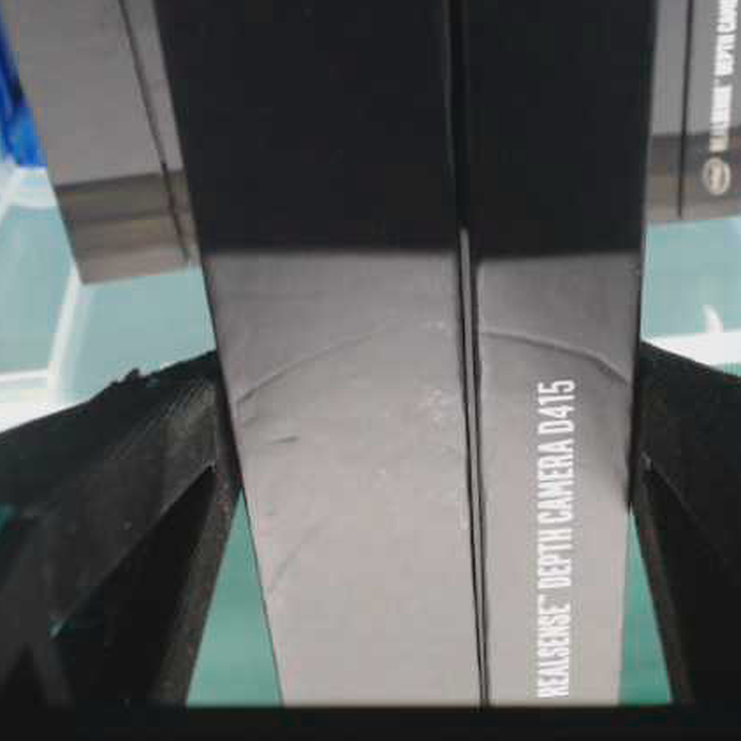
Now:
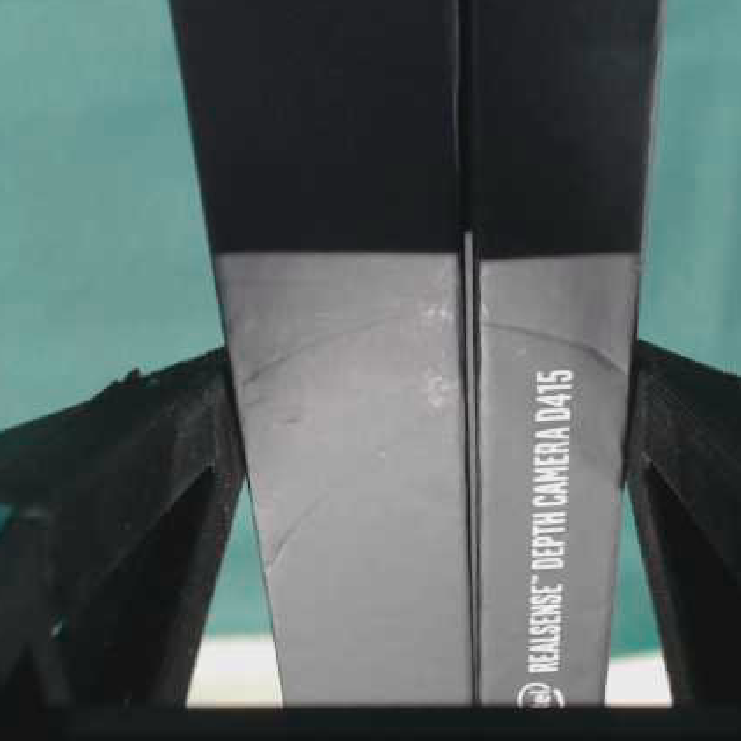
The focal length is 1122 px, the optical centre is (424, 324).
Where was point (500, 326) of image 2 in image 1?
moved
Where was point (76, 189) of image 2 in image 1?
hidden
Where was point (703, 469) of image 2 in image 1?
on the gripper
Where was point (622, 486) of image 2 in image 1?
moved
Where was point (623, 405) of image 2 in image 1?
moved
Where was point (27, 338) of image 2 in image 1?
hidden
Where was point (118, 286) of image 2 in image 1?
hidden
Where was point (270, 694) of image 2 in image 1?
out of view
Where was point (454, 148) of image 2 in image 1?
moved
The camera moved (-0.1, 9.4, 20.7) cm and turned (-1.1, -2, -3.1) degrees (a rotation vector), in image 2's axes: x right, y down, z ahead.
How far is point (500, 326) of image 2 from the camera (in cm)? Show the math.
In image 1: it moved, so can't triangulate
Depth ~ 14.2 cm
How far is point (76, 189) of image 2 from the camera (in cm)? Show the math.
In image 1: hidden, so can't triangulate
Depth ~ 31.3 cm
